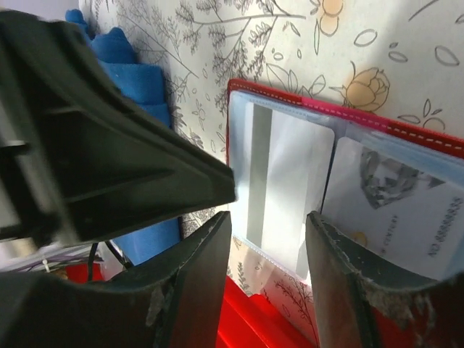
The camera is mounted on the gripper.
1. Give me the fingertip distance to the blue cloth at pixel (136, 77). Use a full sentence.
The straight-line distance between the gripper tips and the blue cloth at pixel (136, 77) is 6.3 in.
